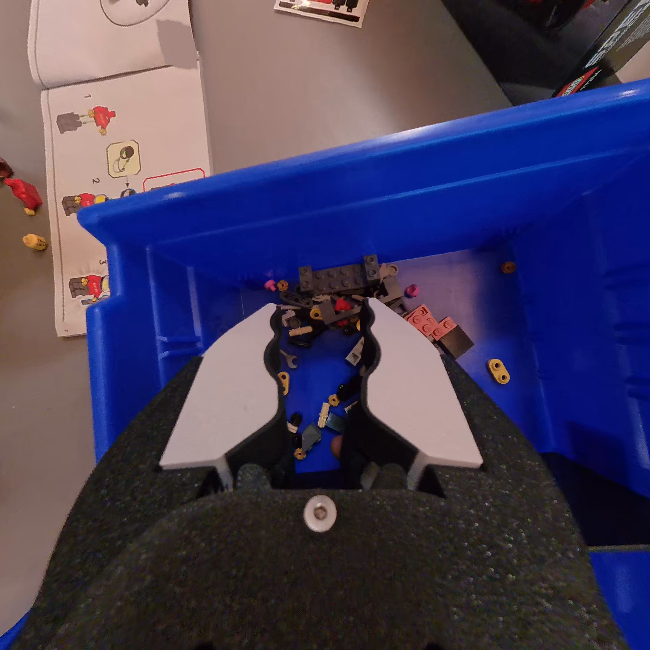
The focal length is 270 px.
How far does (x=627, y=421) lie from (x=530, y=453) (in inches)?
4.08

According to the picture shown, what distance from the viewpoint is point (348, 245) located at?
147 mm

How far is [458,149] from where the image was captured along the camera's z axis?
0.291 ft

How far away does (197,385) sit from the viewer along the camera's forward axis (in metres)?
0.081

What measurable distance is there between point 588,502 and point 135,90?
0.367m

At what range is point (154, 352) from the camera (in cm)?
11.2

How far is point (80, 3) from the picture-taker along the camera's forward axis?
0.693 ft

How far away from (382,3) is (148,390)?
0.946 ft

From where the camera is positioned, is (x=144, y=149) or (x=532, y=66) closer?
(x=532, y=66)

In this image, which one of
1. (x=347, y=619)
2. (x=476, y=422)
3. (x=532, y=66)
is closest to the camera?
(x=347, y=619)

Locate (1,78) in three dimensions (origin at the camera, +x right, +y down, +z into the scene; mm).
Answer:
(-256, -195, 216)

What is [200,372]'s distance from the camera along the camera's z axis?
0.282 ft

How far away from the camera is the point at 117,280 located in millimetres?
102

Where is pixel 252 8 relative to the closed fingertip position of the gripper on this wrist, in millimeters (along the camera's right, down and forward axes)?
(-52, -223, 57)

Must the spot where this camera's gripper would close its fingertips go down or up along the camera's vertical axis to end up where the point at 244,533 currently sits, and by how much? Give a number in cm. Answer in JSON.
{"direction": "down", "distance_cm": 4.6}

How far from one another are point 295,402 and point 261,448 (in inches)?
4.59

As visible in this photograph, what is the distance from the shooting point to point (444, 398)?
76mm

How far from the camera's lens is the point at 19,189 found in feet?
0.649

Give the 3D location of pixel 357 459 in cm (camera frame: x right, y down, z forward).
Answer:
(2.0, 8.2, 16.7)

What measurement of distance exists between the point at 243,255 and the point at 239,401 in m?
0.088

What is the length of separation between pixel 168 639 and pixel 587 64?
0.261 m

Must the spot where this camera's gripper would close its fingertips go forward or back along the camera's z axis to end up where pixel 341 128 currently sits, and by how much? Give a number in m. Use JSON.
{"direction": "forward", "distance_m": 0.048}

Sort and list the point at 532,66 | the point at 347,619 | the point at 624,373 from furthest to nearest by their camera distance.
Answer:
the point at 532,66 → the point at 624,373 → the point at 347,619

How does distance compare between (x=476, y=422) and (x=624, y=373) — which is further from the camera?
(x=624, y=373)

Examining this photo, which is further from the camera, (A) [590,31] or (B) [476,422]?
(A) [590,31]

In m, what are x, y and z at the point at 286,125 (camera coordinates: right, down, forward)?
(-0.028, -0.143, 0.195)

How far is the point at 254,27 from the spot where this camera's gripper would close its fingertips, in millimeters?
222
